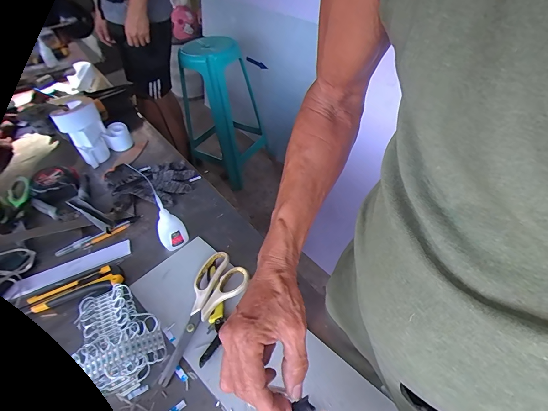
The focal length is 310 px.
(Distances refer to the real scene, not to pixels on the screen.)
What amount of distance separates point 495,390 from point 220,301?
13.15 inches

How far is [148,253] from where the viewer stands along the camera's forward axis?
547 millimetres

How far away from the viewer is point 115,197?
2.087 ft

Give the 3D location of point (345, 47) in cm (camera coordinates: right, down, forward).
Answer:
(6.7, -14.9, 29.5)

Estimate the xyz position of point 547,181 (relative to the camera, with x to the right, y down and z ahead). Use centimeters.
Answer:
(14.3, -1.2, 16.5)

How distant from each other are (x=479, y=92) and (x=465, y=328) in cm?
14.5

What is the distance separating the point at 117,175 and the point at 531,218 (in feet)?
2.268

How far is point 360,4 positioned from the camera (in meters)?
0.252

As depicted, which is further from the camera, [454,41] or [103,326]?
[103,326]

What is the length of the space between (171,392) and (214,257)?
189mm

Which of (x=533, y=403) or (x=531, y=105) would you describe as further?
(x=533, y=403)

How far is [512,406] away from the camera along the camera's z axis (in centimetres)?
19.0

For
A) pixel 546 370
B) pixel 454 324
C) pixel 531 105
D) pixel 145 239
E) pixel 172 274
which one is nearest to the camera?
pixel 531 105

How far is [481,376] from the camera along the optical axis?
199 mm

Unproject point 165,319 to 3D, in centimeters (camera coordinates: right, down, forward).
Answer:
(-15.7, 16.5, 45.3)

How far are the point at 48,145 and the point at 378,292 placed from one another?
2.881 feet

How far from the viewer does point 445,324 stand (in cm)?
21.1

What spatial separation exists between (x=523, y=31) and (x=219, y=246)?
48.5cm

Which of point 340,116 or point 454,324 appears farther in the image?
point 340,116

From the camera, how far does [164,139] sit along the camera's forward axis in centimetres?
77.7

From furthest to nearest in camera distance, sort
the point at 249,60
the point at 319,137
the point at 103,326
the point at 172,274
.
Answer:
1. the point at 249,60
2. the point at 172,274
3. the point at 103,326
4. the point at 319,137

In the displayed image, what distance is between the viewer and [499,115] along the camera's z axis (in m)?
0.159

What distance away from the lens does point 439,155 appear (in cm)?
21.5
